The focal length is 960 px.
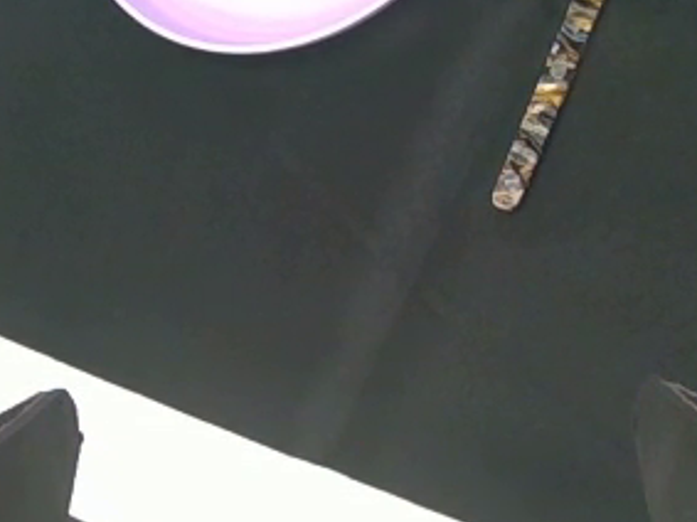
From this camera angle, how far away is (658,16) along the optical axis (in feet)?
1.21

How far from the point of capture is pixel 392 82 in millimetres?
403

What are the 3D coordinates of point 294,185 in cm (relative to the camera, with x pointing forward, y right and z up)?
(41.1, -2.3, 3.2)

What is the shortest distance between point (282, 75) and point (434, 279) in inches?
4.54

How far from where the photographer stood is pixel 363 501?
0.38 m

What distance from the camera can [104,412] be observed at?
0.43 meters

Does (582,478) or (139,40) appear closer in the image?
(582,478)

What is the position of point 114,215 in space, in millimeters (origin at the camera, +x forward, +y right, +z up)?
(440, -106, 20)

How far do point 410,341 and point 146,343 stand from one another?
12.1 centimetres

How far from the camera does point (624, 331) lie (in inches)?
13.97

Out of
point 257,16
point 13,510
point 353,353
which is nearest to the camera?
point 13,510

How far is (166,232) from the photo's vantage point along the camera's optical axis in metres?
0.43

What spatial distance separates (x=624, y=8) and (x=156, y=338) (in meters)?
0.24

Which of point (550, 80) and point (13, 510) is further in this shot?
point (550, 80)

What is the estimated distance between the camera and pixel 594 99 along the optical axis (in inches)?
14.68

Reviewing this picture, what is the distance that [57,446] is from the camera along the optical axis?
0.14 meters

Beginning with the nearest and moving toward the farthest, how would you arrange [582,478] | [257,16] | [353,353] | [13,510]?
[13,510] → [582,478] → [353,353] → [257,16]

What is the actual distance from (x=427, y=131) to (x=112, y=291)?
159 millimetres

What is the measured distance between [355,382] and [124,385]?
0.357ft

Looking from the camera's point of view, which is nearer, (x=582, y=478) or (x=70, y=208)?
(x=582, y=478)

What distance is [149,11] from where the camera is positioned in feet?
1.40

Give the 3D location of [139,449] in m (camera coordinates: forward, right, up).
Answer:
(0.422, -0.092, -0.083)

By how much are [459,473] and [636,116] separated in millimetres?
153
